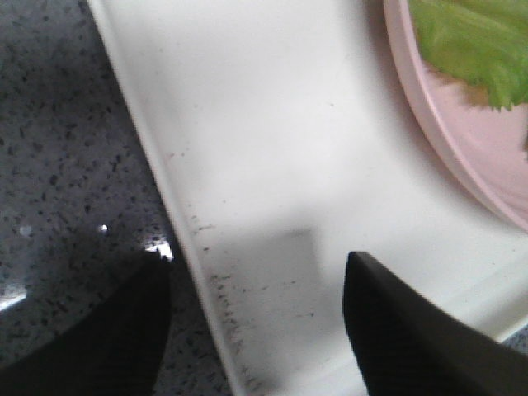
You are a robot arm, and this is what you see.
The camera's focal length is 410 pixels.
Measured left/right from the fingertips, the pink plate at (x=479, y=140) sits 9.3 centimetres right.
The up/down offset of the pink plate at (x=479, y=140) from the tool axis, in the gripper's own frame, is 2.6 centimetres up.
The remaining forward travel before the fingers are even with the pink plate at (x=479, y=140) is 5.7 centimetres.
